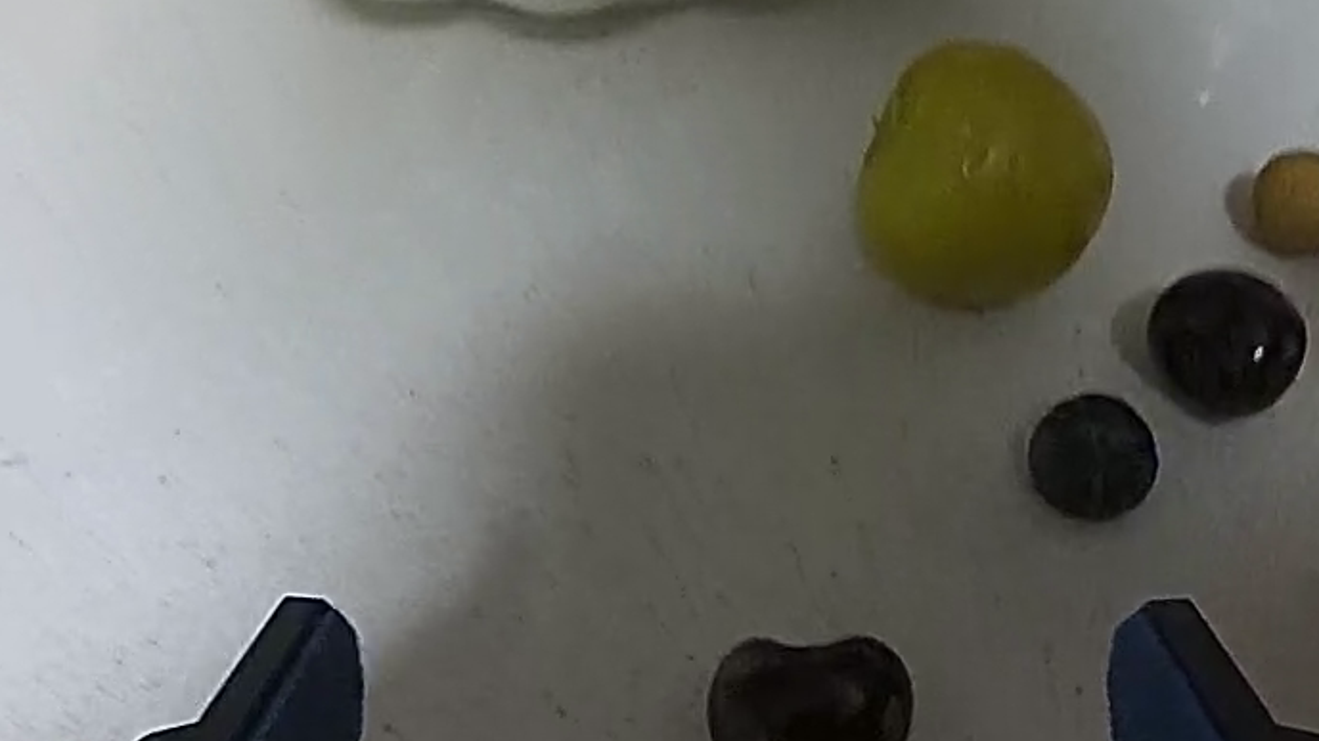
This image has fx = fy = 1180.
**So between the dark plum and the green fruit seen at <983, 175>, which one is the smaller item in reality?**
The dark plum.

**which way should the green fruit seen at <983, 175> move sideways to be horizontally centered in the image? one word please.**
Left.

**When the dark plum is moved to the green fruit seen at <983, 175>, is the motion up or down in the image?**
Up.

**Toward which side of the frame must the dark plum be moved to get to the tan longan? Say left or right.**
Right.

